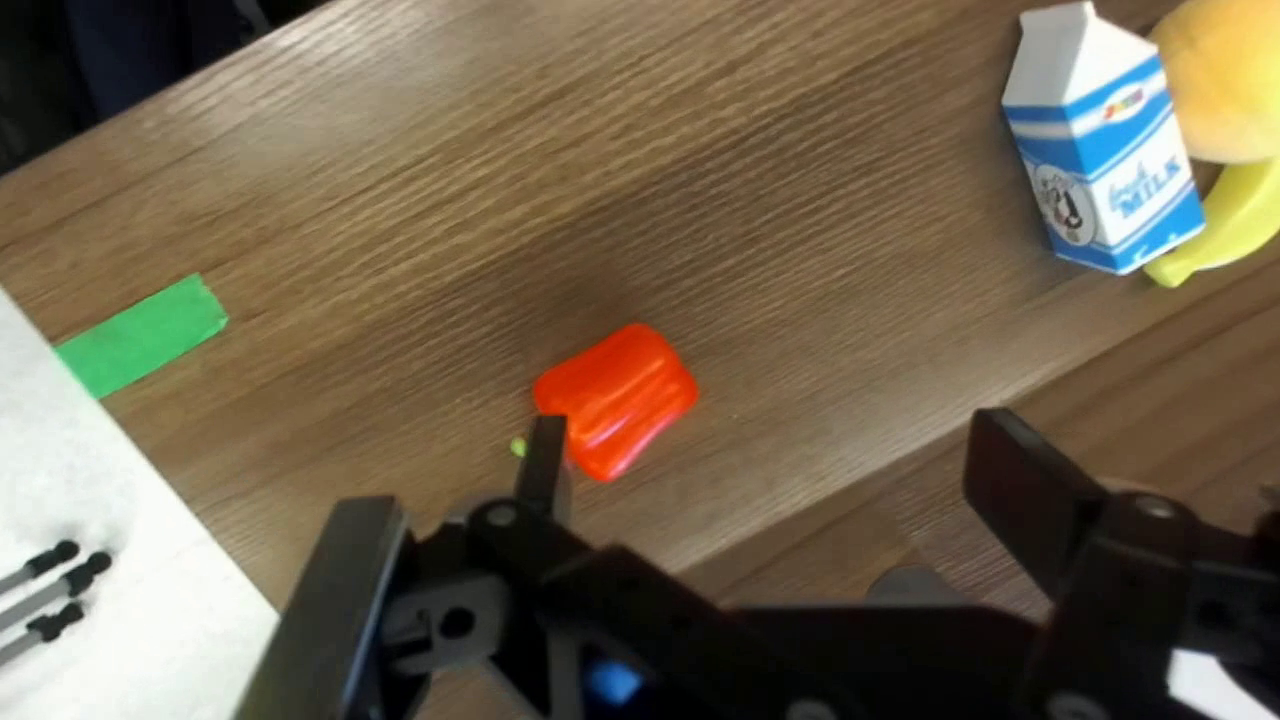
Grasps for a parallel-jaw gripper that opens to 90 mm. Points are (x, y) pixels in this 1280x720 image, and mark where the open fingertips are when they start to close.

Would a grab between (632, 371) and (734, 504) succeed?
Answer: No

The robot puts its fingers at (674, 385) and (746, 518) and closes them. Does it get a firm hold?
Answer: No

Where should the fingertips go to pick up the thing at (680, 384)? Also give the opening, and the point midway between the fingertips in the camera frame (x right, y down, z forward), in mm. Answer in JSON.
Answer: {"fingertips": [[544, 430], [691, 331]], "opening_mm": 71, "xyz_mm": [-10, 7, 294]}

